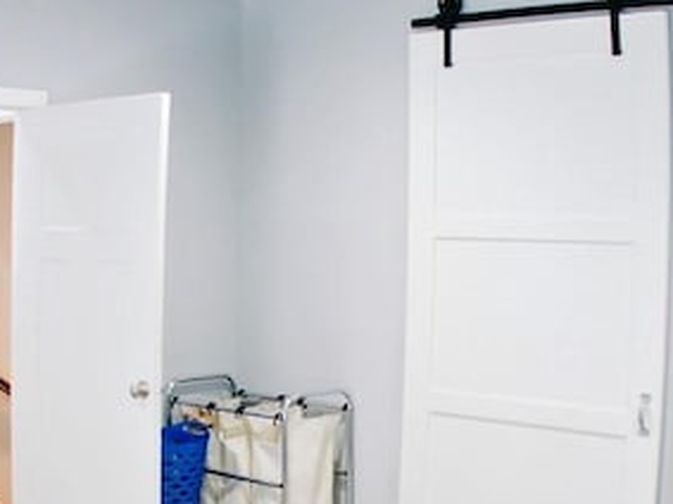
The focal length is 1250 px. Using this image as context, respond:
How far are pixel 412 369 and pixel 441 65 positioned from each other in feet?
4.13

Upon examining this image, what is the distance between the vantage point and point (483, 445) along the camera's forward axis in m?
5.06

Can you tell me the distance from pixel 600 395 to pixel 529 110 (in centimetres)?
114

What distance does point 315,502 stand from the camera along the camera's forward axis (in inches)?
214

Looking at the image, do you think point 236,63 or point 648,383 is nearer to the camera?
point 648,383

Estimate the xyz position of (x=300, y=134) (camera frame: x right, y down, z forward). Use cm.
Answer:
(-16, -54, 578)

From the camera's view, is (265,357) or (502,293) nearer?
(502,293)

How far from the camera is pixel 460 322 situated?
513 cm

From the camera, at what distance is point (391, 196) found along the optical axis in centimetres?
543

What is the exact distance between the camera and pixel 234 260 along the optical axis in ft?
19.7

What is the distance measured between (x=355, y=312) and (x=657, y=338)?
143 cm

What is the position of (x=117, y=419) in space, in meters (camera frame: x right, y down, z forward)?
(-0.84, 0.64, 4.76)

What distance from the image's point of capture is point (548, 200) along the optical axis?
16.1ft

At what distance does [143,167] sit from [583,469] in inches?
80.1

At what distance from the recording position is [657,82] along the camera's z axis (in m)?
4.65

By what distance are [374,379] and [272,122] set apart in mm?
1313

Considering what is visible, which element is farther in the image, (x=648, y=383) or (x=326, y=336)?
(x=326, y=336)

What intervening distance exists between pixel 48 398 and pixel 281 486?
1045 mm

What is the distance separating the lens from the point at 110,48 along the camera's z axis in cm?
548

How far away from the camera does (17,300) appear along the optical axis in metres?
5.30

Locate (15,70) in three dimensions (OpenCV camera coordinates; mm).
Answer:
(-1318, -745, 5150)
